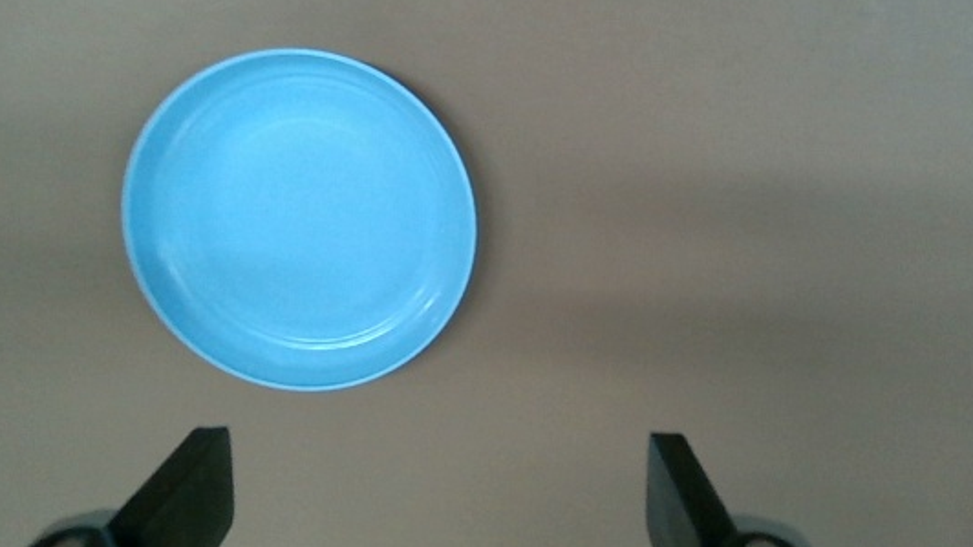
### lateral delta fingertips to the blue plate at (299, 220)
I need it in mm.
Left: 100mm

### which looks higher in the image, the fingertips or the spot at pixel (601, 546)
The fingertips

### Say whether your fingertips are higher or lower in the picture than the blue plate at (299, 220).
Lower

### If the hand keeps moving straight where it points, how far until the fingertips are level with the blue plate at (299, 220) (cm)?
About 25.5cm

